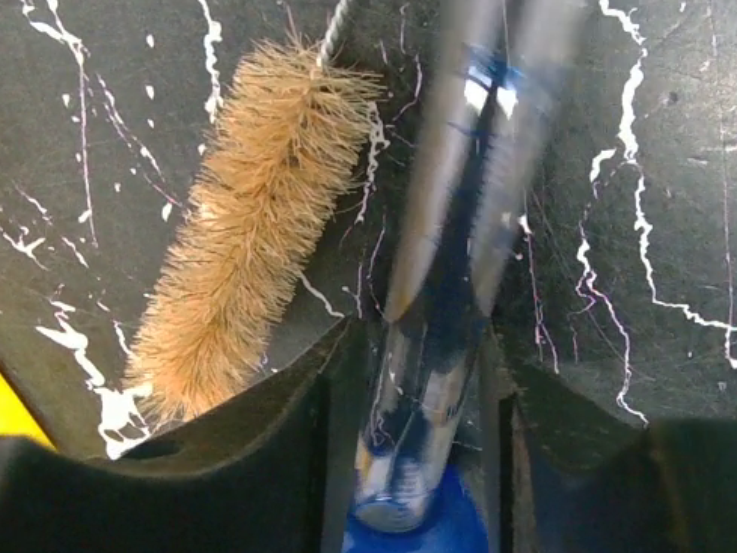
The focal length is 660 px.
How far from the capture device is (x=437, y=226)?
5.22 inches

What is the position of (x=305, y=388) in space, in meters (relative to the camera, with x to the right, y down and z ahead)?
(-0.009, 0.017, 0.100)

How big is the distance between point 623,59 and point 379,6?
0.04 metres

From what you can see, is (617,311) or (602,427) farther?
(617,311)

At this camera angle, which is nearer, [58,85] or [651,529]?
[651,529]

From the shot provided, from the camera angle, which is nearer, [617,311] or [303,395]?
[303,395]

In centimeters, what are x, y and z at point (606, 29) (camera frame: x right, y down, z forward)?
(4.2, -4.3, 10.9)

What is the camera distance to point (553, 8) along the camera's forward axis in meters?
0.11

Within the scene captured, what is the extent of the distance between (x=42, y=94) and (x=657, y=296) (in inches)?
5.41

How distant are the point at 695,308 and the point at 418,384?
0.06 meters

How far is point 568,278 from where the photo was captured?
13.8 cm

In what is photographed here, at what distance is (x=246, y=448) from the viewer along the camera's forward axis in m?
0.08

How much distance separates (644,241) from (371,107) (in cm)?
6.2

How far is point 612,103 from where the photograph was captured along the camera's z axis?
11.5 cm

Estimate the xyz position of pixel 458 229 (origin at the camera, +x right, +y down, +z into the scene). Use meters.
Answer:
(0.019, -0.010, 0.132)

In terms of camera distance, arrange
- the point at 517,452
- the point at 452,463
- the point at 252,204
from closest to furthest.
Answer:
the point at 517,452, the point at 252,204, the point at 452,463

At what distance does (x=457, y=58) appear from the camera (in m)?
0.12

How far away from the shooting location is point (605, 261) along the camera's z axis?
0.437ft

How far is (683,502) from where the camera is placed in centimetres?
3.1

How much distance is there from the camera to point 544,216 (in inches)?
5.16

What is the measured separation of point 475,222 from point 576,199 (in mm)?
21

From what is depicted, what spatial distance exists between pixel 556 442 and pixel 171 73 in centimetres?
10.5

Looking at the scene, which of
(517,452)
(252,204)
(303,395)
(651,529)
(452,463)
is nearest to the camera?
(651,529)
